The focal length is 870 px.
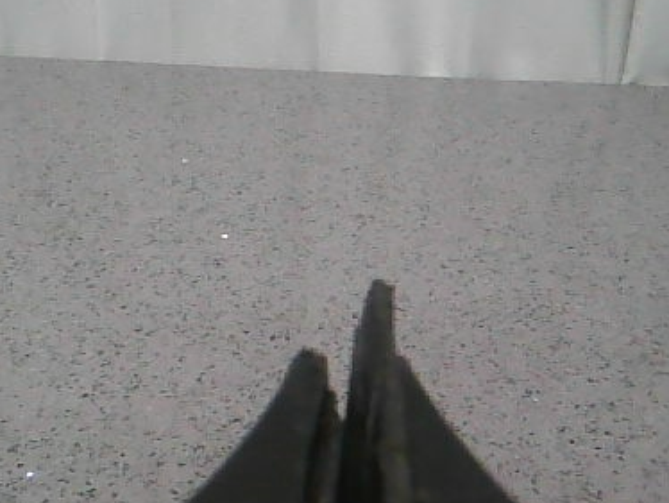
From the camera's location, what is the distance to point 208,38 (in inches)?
29.26

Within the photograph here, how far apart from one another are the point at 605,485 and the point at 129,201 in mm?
329

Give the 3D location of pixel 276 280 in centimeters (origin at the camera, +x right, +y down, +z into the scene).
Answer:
(-3.1, 1.5, 47.5)

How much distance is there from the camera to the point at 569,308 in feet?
1.50

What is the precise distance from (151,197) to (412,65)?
0.980 ft

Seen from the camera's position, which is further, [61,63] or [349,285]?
[61,63]

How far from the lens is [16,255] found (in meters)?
0.49

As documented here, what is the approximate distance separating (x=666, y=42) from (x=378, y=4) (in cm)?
24.2

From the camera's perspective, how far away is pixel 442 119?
67.1cm

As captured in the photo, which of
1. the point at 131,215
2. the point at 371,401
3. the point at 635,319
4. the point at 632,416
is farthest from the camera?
the point at 131,215

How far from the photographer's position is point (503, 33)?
0.73m

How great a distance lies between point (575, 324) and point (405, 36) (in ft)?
1.22

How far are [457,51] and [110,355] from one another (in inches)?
17.46

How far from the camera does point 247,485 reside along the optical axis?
8.5cm

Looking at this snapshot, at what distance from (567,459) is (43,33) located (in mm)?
579

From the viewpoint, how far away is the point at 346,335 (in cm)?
43.3

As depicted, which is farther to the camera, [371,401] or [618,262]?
[618,262]

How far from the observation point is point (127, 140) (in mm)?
623

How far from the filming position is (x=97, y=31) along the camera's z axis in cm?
74.3

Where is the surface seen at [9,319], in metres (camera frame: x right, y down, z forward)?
(-0.159, 0.033, 0.440)

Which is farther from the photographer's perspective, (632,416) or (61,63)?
(61,63)

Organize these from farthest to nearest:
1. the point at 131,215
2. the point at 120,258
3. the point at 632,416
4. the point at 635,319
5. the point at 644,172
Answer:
the point at 644,172
the point at 131,215
the point at 120,258
the point at 635,319
the point at 632,416

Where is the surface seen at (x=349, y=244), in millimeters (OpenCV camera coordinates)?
(9, -4, 509)
